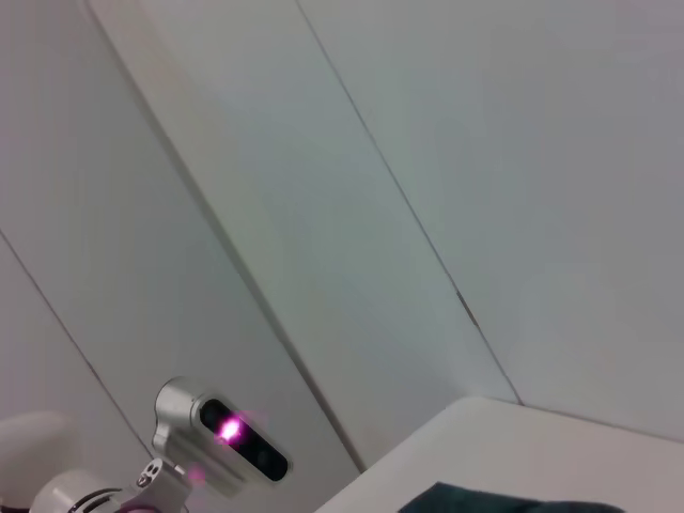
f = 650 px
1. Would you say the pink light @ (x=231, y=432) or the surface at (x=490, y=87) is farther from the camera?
the surface at (x=490, y=87)
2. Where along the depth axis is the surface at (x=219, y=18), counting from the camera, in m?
0.769 m
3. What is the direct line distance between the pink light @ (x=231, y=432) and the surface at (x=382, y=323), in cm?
49.9 cm
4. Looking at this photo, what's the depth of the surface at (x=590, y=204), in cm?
46.6 cm
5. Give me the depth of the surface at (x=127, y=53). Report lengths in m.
1.231 m
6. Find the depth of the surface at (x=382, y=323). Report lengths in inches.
34.7 in
